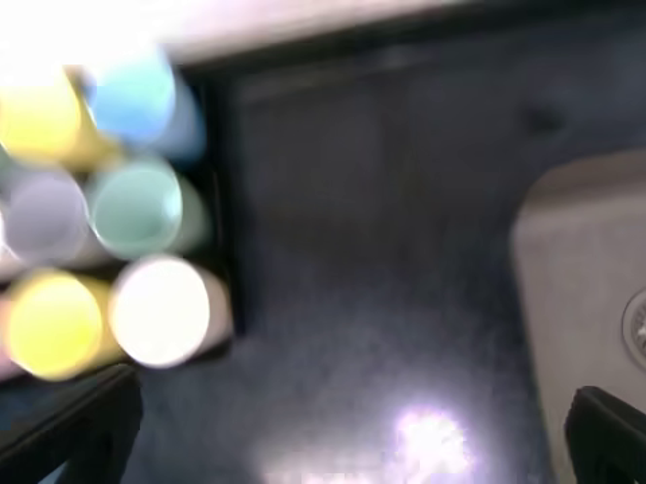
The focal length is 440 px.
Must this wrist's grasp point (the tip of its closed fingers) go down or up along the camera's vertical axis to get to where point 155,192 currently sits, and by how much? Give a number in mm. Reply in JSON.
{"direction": "up", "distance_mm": 73}

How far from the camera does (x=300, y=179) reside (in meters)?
0.418

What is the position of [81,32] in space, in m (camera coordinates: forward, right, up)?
(0.377, -0.198, 0.172)

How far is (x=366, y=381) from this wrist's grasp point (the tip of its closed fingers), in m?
0.301

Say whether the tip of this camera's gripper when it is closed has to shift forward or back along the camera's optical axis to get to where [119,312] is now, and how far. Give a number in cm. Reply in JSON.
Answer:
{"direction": "forward", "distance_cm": 24.1}

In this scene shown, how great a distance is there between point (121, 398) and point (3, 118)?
381mm

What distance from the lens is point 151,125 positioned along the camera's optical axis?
1.177 feet

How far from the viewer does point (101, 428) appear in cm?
8.6

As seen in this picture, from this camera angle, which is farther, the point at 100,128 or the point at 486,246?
the point at 486,246

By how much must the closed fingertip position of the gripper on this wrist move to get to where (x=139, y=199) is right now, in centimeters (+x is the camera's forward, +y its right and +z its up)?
(25.2, -14.8, 6.8)

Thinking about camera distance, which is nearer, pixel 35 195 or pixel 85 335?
pixel 85 335

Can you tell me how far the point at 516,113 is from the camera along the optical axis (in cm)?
39.4

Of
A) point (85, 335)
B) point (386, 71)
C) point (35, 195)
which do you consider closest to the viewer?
point (85, 335)

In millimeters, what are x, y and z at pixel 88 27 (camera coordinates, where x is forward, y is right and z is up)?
(372, -190, 175)

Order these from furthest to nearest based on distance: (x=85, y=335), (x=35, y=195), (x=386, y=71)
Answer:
(x=386, y=71) > (x=35, y=195) > (x=85, y=335)

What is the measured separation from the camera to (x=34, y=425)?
0.075 m

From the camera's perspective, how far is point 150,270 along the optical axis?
0.338m

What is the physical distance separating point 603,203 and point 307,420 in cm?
32.4

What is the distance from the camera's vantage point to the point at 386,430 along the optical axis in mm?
375

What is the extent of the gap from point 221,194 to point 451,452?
1.016 ft

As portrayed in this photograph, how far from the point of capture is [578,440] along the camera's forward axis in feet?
0.298

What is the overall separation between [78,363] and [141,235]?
0.349 ft

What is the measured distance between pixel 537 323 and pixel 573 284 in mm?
47

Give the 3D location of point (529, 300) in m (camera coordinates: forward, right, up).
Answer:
(0.371, 0.180, -0.051)

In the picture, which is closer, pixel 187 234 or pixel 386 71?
pixel 187 234

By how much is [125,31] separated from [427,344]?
14.46 inches

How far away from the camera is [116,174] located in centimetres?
35.5
